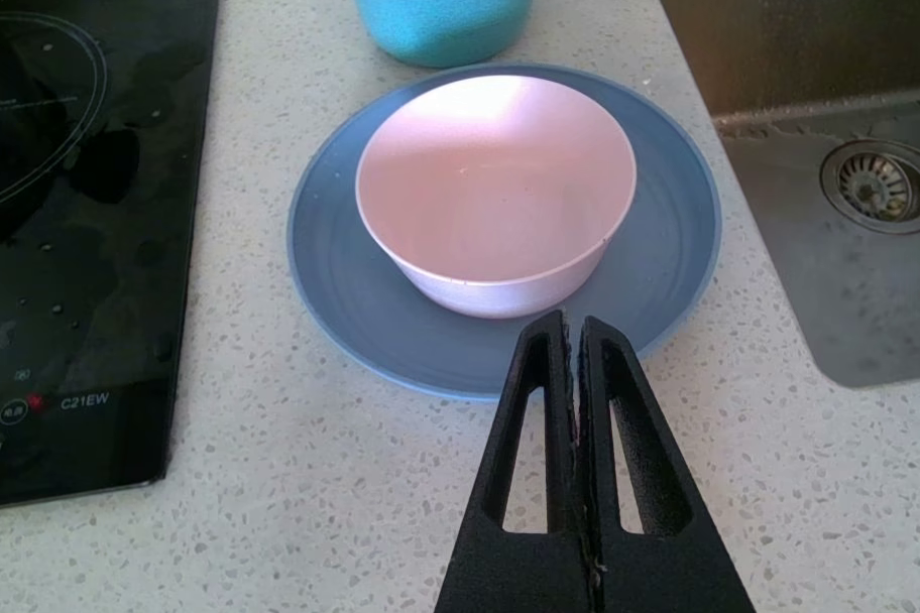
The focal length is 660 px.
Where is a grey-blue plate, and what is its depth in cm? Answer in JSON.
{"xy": [440, 350], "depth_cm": 26.5}
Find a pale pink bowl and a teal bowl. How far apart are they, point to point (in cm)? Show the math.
Pale pink bowl: pixel (497, 158), depth ≈ 30.6 cm
Teal bowl: pixel (440, 30), depth ≈ 35.2 cm
Difference across the image ≈ 9.0 cm
Depth difference = 35.2 - 30.6 = 4.6 cm
Total distance = √(difference across the image² + depth difference²) = √(9.0² + 4.6²) = 10.1 cm
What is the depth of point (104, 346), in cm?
28.9
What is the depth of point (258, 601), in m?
0.239
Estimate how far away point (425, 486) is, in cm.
25.7
